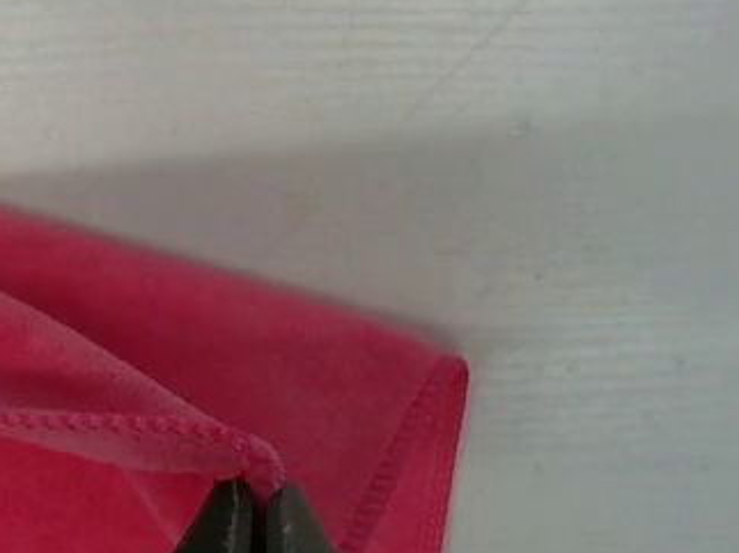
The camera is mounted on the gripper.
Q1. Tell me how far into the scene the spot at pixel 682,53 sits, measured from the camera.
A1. 23.6 cm

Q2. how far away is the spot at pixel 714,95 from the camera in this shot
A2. 23.8 cm

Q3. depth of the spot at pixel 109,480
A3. 25.2 cm

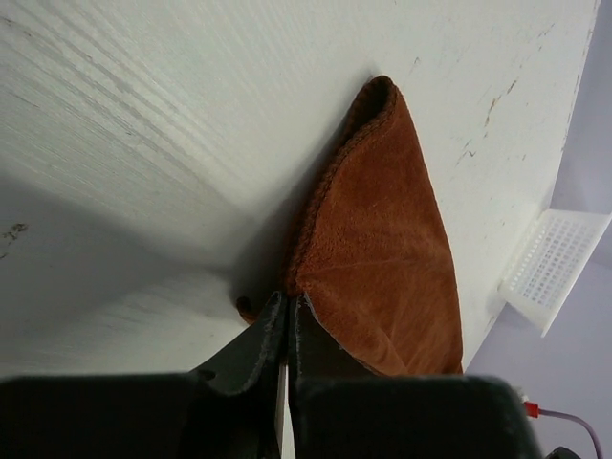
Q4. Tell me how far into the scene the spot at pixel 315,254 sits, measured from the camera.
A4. 16.8 cm

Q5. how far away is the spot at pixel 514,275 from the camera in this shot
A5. 72.1 cm

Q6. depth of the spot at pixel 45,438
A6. 3.0 cm

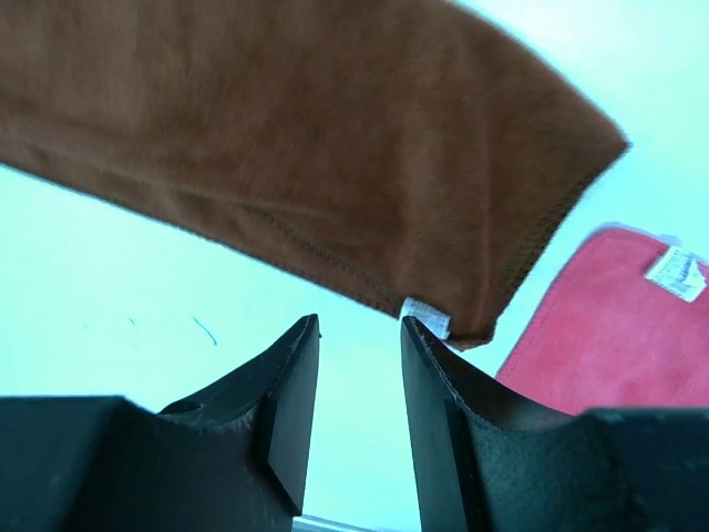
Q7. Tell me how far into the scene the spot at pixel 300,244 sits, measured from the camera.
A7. 23.2 cm

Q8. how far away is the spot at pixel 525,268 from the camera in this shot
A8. 22.1 cm

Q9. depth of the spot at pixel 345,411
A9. 27.6 cm

